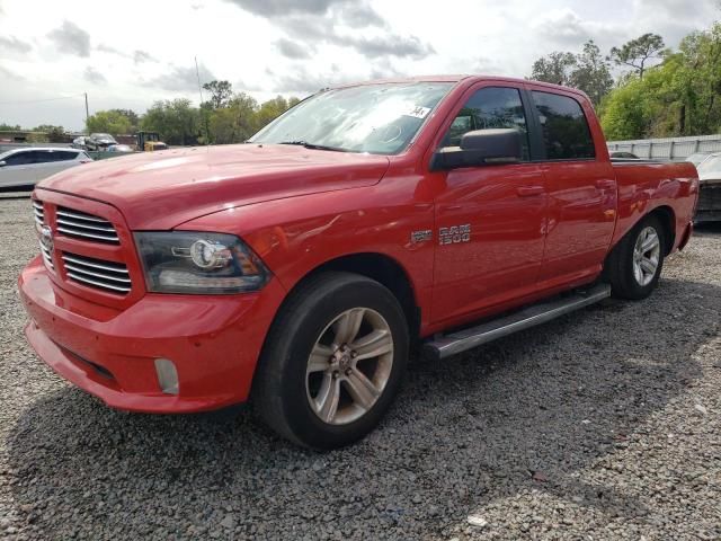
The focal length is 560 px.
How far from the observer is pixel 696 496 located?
2418mm

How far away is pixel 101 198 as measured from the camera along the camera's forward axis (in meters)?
2.36

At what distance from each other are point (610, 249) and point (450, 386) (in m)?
2.19

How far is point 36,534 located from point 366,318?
1614 mm

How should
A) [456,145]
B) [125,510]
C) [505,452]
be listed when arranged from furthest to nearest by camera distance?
1. [456,145]
2. [505,452]
3. [125,510]

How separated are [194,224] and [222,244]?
5.5 inches

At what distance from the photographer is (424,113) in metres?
3.22

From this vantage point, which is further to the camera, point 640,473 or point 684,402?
point 684,402

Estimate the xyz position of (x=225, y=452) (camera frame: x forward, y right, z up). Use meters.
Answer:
(2.72, -0.65, -0.88)

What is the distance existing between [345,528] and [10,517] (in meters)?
1.33

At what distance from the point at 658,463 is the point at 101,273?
2681mm

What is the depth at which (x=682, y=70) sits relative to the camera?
131 feet

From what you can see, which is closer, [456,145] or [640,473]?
[640,473]

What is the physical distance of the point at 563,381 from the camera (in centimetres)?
357

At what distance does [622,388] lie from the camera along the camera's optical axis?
3.47 m

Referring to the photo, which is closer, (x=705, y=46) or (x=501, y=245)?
(x=501, y=245)

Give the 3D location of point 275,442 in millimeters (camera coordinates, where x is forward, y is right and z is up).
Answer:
(2803, -424, -856)

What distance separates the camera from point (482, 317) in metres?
3.61

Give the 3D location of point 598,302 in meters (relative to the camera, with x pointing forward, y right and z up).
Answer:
(5.27, 2.23, -0.30)

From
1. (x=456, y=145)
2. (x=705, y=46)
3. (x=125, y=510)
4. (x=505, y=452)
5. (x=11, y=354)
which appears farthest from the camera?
(x=705, y=46)

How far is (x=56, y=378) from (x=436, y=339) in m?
2.35

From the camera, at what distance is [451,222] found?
3061 mm

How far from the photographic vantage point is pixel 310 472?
2.57 metres
